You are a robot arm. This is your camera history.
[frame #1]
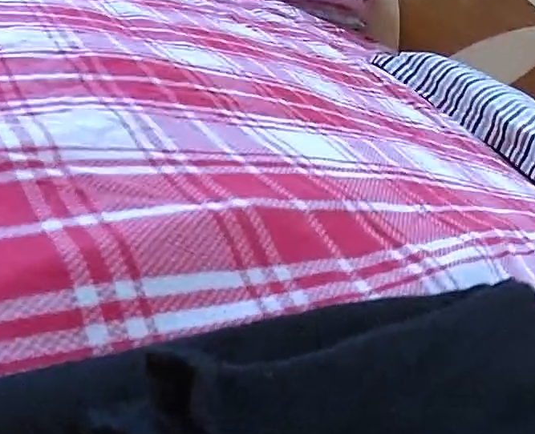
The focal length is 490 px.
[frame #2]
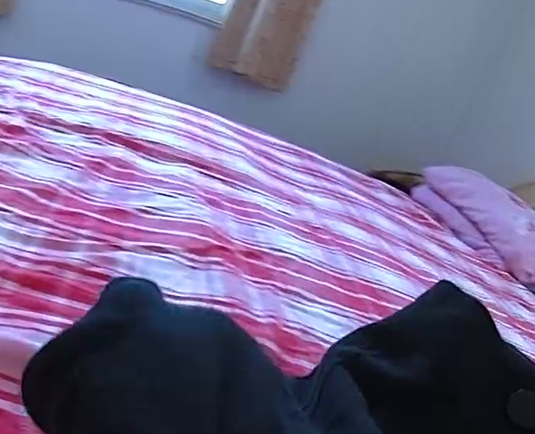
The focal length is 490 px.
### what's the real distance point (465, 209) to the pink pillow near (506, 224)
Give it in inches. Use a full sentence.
The estimated distance from the pink pillow near (506, 224) to point (465, 209) is 6.0 inches.

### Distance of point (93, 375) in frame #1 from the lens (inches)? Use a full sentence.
Measured from the camera, point (93, 375) in frame #1 is 4.5 inches away.

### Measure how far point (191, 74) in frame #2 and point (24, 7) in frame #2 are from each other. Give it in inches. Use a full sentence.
Measured in 3D, the distance from point (191, 74) in frame #2 to point (24, 7) in frame #2 is 32.5 inches.

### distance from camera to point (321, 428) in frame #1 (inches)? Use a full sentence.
Point (321, 428) in frame #1 sits 5.2 inches from the camera.

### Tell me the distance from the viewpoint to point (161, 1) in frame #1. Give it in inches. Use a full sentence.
The range from the camera to point (161, 1) in frame #1 is 25.8 inches.

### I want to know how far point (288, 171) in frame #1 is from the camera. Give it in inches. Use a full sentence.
The photo places point (288, 171) in frame #1 at a depth of 11.4 inches.

